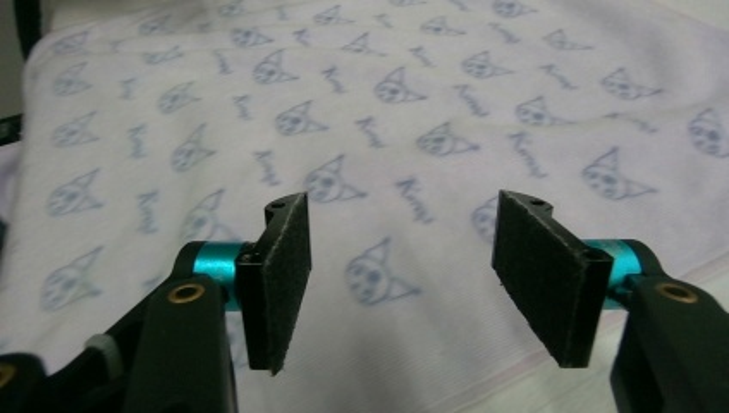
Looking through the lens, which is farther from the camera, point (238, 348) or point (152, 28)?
point (152, 28)

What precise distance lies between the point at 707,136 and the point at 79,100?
0.353m

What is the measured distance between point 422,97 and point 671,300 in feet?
0.557

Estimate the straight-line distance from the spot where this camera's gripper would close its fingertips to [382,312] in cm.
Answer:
3.9

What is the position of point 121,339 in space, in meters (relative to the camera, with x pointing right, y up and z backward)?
(-0.042, -0.023, -0.064)

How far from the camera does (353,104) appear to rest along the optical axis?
0.695ft

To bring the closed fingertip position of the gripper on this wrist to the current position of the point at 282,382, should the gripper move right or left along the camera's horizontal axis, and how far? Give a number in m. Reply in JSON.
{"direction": "left", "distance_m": 0.036}

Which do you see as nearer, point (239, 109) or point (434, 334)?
point (434, 334)

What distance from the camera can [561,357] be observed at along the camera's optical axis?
0.239 feet

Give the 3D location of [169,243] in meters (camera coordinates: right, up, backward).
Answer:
(-0.084, -0.016, -0.162)

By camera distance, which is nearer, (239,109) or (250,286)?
(250,286)

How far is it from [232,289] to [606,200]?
0.519 feet

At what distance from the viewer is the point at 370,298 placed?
14.0cm

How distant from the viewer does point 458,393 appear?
0.398ft

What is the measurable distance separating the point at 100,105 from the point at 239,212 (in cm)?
13.6

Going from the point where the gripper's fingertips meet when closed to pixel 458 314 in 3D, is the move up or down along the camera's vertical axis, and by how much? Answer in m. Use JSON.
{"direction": "down", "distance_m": 0.030}

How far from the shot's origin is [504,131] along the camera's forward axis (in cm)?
18.8

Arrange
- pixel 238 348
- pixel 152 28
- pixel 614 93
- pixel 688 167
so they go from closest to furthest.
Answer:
1. pixel 238 348
2. pixel 688 167
3. pixel 614 93
4. pixel 152 28

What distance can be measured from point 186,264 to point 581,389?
0.126m

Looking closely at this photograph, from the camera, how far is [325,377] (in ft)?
0.404

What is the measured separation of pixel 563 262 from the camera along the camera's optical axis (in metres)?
0.074

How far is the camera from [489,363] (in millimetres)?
126

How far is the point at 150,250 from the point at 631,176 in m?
0.217

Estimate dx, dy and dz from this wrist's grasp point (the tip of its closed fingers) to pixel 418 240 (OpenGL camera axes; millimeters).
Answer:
(14, -5, -42)

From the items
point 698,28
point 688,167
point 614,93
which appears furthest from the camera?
point 698,28

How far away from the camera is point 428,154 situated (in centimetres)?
18.3

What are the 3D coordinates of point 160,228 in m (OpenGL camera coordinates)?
(-0.091, -0.009, -0.167)
